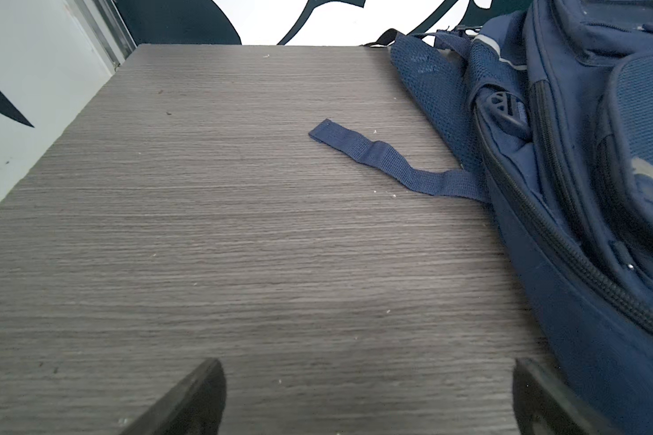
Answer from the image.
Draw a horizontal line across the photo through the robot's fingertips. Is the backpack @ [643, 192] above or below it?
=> above
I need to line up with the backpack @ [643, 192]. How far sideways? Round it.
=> 0.13 m to the right
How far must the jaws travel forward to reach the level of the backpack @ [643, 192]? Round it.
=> 0.06 m
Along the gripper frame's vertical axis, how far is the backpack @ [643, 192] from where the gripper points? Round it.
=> 0.03 m up
